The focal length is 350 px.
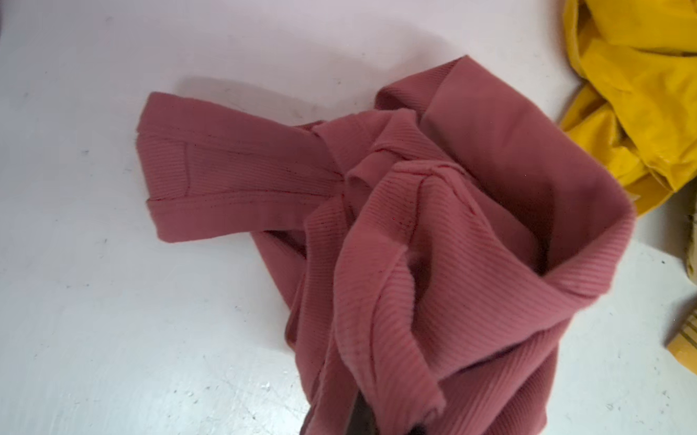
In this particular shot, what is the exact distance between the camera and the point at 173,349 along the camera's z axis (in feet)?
0.660

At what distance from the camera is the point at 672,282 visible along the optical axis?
26.6 centimetres

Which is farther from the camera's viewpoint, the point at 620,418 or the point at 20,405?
the point at 620,418

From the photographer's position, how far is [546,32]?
25.2cm

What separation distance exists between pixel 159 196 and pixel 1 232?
7.7 cm

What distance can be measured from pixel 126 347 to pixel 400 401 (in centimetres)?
17.9

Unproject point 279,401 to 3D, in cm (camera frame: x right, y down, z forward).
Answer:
(-3.9, 9.9, 21.0)

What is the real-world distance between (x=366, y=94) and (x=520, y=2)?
0.470 feet

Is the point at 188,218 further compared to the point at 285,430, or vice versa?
the point at 285,430

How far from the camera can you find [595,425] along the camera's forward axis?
24.9 cm

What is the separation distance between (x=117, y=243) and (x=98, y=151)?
0.152ft

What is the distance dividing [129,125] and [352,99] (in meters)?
0.126

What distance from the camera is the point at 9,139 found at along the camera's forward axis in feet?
0.626

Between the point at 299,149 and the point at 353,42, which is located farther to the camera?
the point at 353,42

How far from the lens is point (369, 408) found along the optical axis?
0.079 m

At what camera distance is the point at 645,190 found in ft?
0.787

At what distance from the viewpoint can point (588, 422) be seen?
0.815ft

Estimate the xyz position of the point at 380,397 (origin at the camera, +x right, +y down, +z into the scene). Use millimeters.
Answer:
(7, 35, 75)

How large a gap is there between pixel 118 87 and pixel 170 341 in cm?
13.1

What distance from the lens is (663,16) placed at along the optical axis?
189mm

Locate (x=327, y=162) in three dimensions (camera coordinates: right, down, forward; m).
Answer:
(-0.011, -0.030, 0.202)
